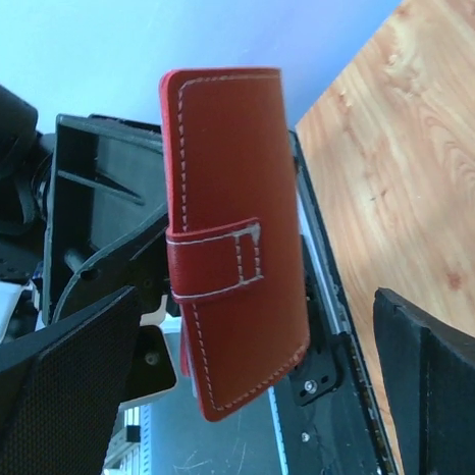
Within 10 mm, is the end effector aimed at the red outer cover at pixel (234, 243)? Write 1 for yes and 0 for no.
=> 0
